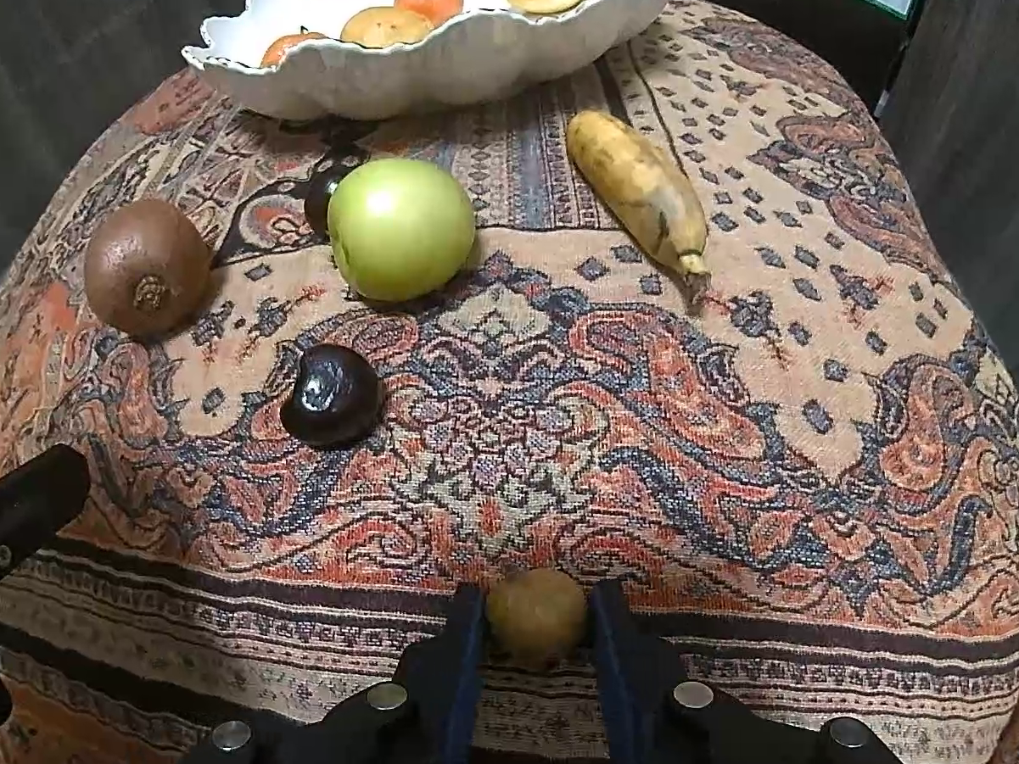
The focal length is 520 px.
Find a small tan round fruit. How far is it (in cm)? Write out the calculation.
Pixel: (535, 611)
Opposite edges: (518, 573), (560, 657)
Size in pixels = sqrt((560 - 518)^2 + (657 - 573)^2) = 94 px
Real size: about 2.1 cm
Depth = focal length * real size / size in pixels = 520 * 2.1 / 94 = 11.6 cm
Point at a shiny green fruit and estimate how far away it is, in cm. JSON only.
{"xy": [399, 221], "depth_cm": 13.7}
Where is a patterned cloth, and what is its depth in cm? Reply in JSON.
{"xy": [799, 470], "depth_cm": 13.7}
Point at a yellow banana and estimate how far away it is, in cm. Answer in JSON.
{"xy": [629, 171], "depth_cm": 15.3}
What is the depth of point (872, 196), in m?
0.182
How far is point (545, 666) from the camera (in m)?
0.116
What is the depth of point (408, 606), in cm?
12.7
